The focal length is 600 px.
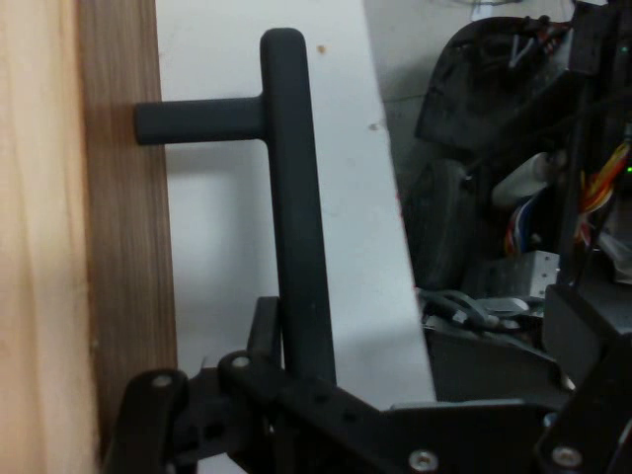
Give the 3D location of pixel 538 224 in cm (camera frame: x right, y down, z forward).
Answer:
(21.9, -1.1, 59.3)

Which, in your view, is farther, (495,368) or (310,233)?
(495,368)

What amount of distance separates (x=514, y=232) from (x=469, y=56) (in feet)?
0.709

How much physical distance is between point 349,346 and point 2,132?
159 millimetres

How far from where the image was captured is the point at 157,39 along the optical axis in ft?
0.814

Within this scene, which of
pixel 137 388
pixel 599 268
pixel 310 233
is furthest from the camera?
pixel 599 268

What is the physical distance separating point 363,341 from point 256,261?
0.177 ft

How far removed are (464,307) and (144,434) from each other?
0.574 meters

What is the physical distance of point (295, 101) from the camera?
0.594ft

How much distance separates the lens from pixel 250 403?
128 mm

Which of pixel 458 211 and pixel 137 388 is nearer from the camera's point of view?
pixel 137 388

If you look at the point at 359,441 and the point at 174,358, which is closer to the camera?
the point at 359,441

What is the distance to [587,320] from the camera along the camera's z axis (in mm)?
156

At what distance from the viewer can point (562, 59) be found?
0.522m

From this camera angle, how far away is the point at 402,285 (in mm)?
243

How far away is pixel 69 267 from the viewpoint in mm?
113

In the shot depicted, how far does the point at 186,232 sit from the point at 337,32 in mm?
107

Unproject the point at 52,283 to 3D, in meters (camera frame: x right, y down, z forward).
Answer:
(-0.049, 0.009, 0.112)

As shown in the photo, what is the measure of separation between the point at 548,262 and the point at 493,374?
0.512 feet

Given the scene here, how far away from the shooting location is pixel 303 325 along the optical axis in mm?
171

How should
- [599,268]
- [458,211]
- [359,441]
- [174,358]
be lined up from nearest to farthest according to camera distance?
[359,441] → [174,358] → [599,268] → [458,211]

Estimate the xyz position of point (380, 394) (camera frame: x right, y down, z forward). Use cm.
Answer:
(2.5, 6.3, 23.7)

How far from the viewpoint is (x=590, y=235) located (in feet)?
1.743
